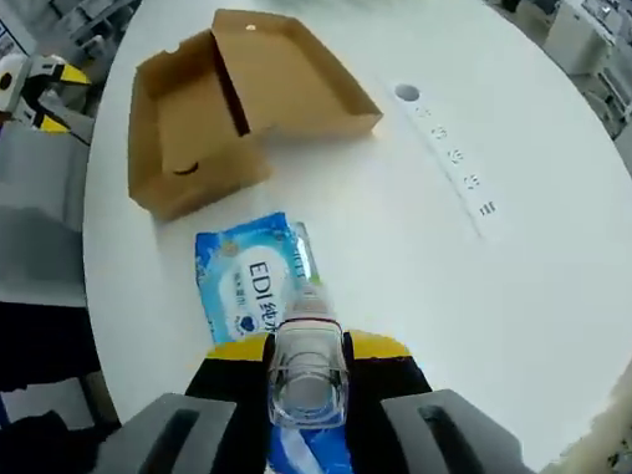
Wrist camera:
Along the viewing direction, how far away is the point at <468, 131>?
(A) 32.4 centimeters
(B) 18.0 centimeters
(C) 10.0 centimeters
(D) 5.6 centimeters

(A)

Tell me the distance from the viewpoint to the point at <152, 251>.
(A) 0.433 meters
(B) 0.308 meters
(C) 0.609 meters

(B)

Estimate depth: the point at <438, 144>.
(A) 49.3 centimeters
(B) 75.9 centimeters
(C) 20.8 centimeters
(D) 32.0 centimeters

(D)

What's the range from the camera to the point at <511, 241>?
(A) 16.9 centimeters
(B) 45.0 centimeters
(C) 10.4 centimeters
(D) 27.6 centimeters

(D)

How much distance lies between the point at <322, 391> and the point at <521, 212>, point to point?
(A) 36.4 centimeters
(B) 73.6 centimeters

(A)

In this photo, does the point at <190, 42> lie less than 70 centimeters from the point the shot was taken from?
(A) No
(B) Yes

(B)

